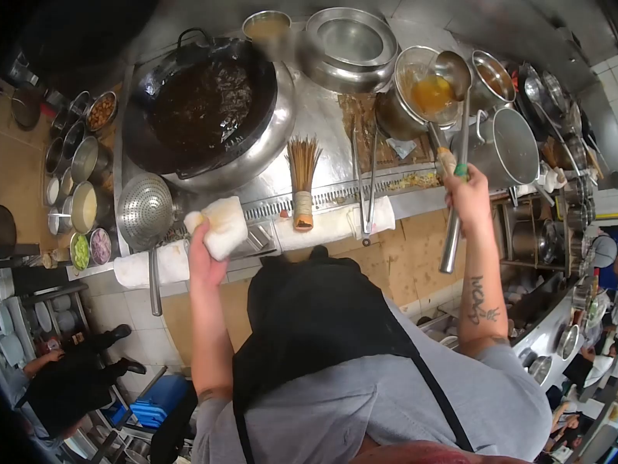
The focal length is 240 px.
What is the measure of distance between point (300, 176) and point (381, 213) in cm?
25.1

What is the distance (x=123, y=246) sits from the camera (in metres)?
0.594

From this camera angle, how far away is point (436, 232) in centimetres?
150.6

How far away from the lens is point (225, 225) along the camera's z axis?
428mm

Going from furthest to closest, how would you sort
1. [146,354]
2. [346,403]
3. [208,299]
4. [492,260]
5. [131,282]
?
[146,354]
[131,282]
[208,299]
[492,260]
[346,403]

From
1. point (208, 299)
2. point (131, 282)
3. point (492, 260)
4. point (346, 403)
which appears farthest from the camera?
point (131, 282)

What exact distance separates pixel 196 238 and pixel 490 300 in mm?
525

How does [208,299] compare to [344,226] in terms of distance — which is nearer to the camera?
[208,299]

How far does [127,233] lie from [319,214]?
62.0 cm

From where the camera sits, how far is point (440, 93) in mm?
528

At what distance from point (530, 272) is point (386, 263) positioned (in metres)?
1.367

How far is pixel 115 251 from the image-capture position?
22.91 inches

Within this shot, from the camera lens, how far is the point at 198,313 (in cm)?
38.1

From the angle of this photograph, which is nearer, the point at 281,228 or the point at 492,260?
the point at 492,260

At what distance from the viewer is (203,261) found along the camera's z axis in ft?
1.335

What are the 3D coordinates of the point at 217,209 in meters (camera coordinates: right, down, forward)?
(-0.193, -0.046, 0.472)

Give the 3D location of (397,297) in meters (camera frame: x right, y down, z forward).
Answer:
(0.576, 0.434, 1.437)

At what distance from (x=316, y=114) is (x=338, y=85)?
0.139 metres

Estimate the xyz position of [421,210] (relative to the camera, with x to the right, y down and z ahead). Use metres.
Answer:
(0.373, -0.072, 0.725)

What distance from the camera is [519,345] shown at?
2.087 ft

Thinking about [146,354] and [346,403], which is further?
[146,354]

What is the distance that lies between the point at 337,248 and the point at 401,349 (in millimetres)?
1143

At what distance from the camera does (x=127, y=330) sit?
3.842 feet
